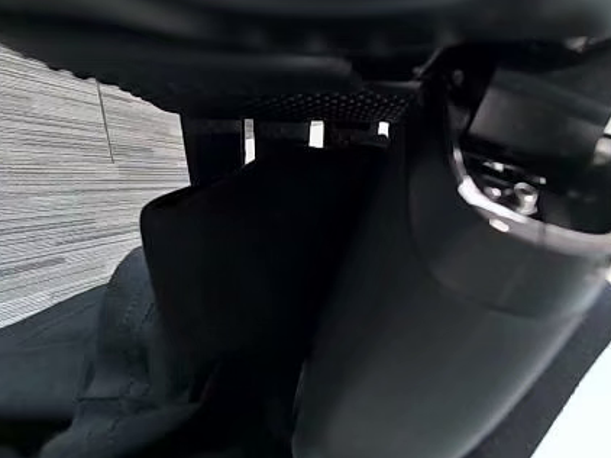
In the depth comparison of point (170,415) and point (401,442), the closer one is point (401,442).
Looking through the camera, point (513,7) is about 45 mm away.
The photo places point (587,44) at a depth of 53 mm.
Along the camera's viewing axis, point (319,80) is 61 mm out.
